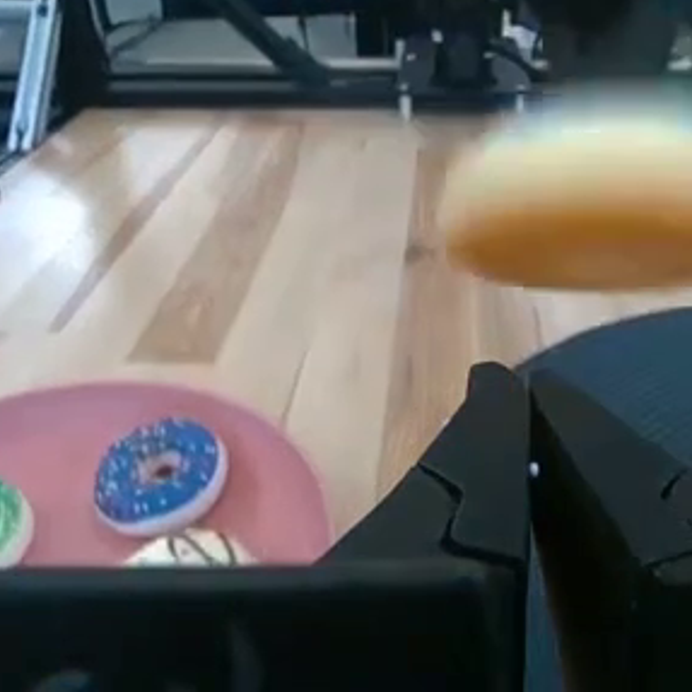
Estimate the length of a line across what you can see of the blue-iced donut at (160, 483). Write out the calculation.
True size ≈ 4.8 cm
Opposite edges: (94, 500), (227, 456)
Size in pixels = √((227 - 94)² + (500 - 456)²) = 140 px
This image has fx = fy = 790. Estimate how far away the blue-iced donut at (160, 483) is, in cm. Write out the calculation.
Depth = focal length × true size / size in pixels = 790 × 4.8 / 140 = 27.1 cm
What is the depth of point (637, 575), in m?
0.061
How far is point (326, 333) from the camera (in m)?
0.408
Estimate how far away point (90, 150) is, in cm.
63.8
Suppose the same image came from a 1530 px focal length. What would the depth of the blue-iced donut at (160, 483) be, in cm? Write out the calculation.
Depth = focal length × true size / size in pixels = 1530 × 4.8 / 140 = 52.5 cm
